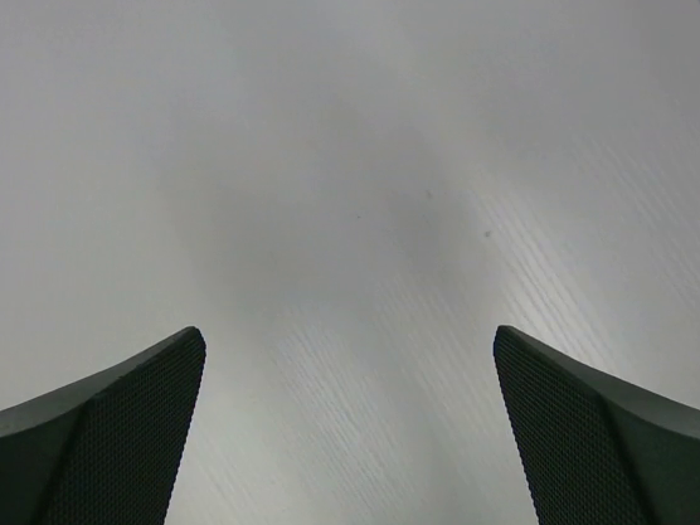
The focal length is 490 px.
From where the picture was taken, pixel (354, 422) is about 29.2 cm away.
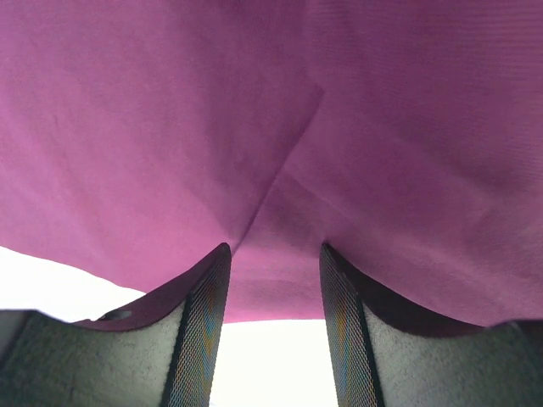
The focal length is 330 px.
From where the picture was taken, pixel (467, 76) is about 8.3 cm away.
